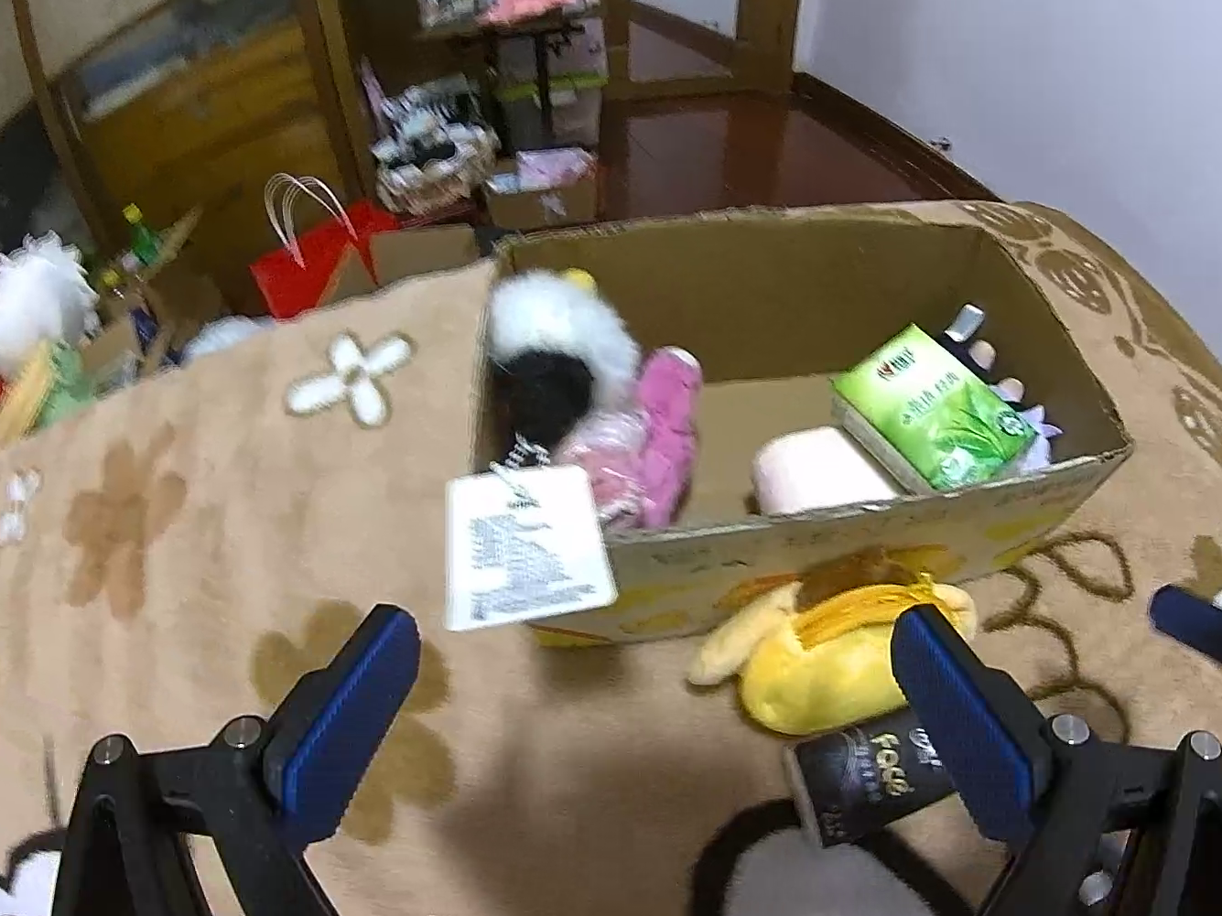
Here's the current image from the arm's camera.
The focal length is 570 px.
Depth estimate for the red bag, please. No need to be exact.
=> 67 cm
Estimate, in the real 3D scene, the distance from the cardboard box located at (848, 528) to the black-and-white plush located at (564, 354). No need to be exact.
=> 11 cm
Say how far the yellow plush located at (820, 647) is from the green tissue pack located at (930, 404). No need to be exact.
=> 10 cm
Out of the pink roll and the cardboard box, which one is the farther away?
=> the pink roll
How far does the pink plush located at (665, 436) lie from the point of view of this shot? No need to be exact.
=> 23 cm
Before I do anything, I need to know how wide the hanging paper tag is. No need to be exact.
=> 4 cm
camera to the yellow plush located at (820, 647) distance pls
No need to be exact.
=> 17 cm
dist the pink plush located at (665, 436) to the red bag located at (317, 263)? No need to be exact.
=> 71 cm
